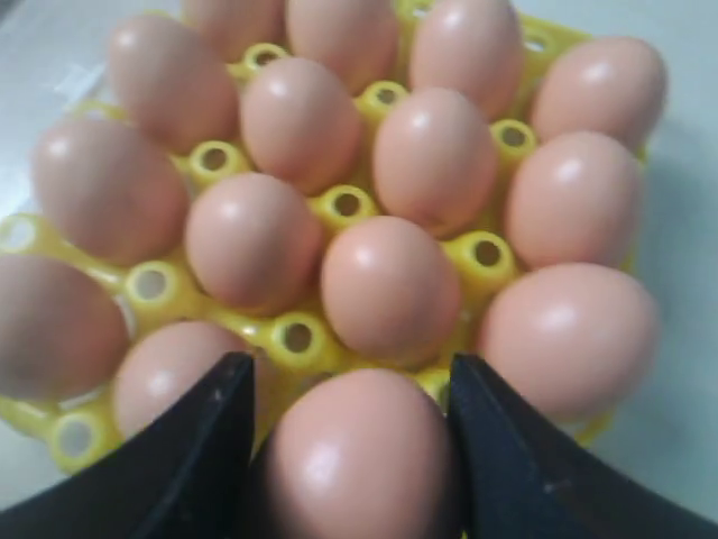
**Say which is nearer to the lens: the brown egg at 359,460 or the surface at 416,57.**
the brown egg at 359,460

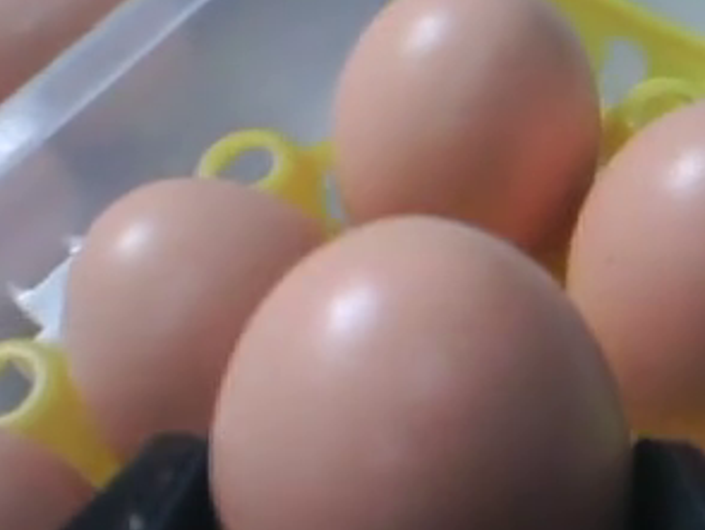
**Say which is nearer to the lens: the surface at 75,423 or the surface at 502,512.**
the surface at 502,512

